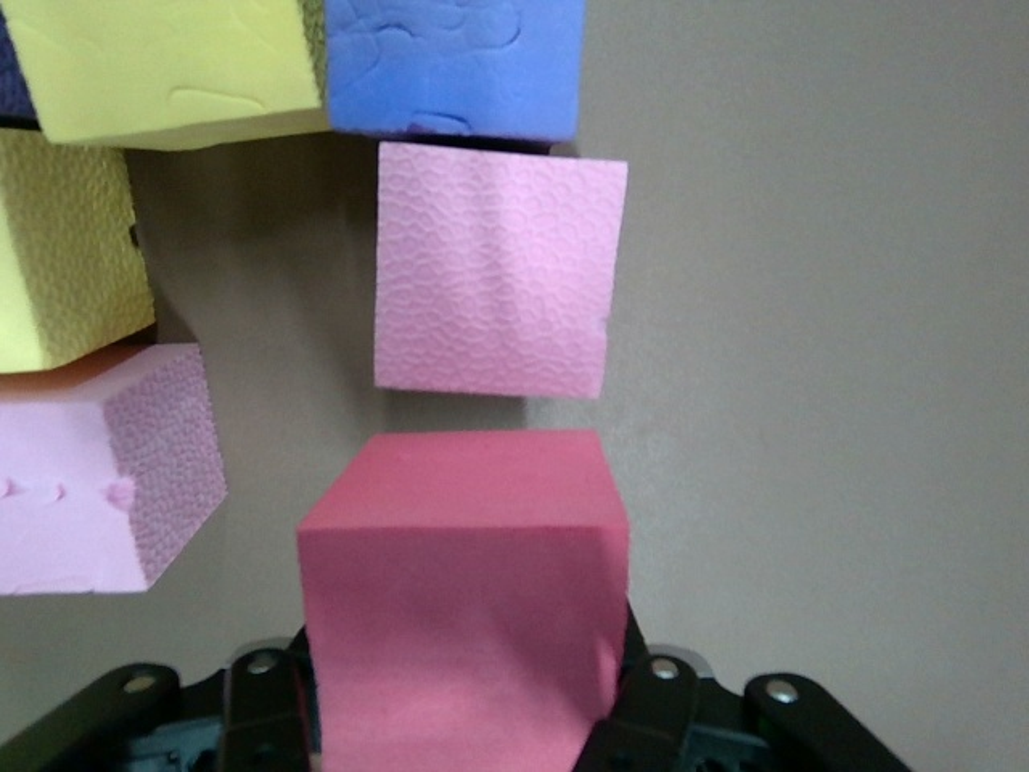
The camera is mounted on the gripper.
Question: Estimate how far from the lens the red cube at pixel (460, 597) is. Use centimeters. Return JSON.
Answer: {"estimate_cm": 11.0}

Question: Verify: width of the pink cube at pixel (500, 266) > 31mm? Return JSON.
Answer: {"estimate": true}

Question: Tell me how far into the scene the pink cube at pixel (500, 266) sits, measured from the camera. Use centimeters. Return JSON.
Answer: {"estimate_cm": 15.4}

